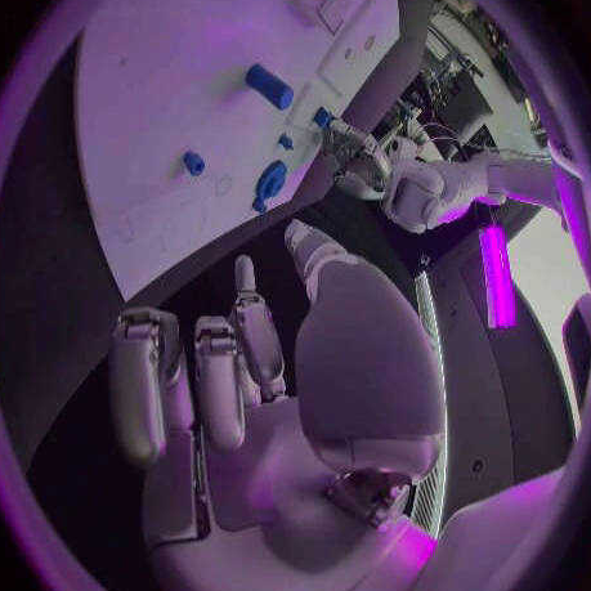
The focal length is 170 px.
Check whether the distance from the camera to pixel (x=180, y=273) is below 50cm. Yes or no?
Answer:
Yes
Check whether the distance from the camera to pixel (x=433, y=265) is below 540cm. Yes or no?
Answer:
Yes
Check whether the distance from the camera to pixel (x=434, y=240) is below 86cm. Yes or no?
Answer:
No
